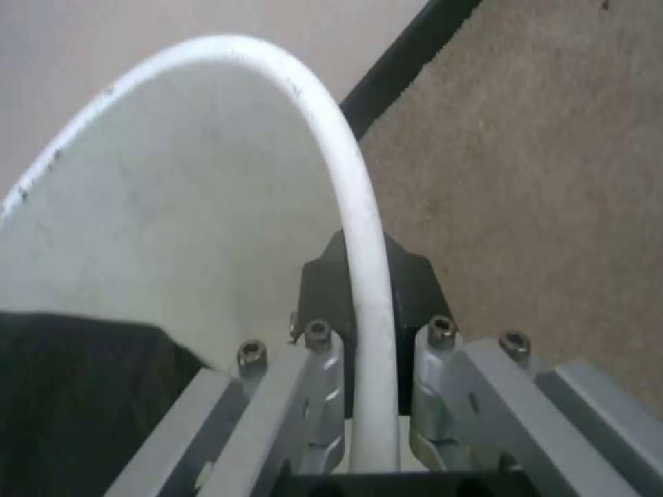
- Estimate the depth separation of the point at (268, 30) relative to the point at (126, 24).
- 0.055 m
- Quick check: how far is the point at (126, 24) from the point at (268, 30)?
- 0.130 m
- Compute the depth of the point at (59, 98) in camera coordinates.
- 0.292 m
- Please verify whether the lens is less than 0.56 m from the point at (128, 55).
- yes
